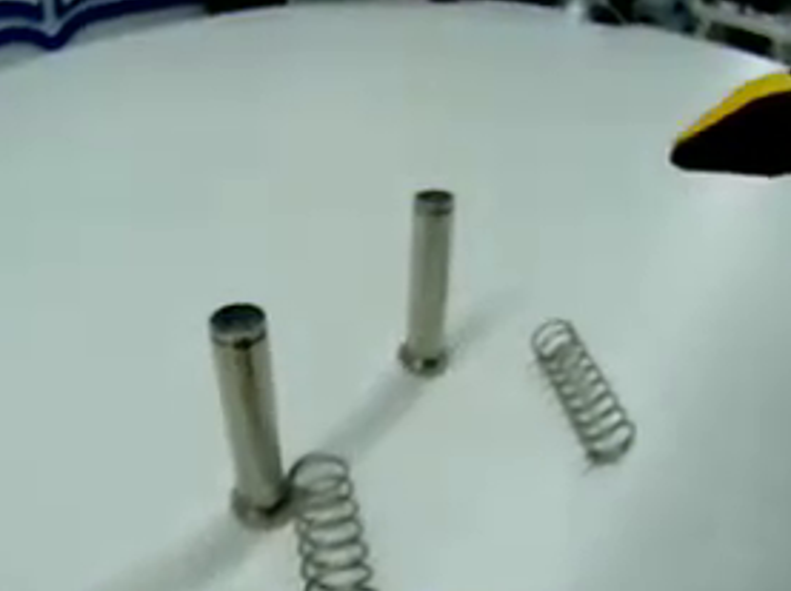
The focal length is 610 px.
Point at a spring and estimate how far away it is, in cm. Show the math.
Pixel: (338, 561)
Endpoints: (301, 566), (371, 550)
Size in the image = √((371 − 301)² + (566 − 550)²) = 72 px
Actual size ≈ 1.7 cm
Distance from the camera = focal length × actual size / size in the image = 610 × 1.7 / 72 = 14.4 cm
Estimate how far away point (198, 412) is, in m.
0.181
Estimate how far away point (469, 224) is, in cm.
28.1
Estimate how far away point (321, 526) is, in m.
0.145
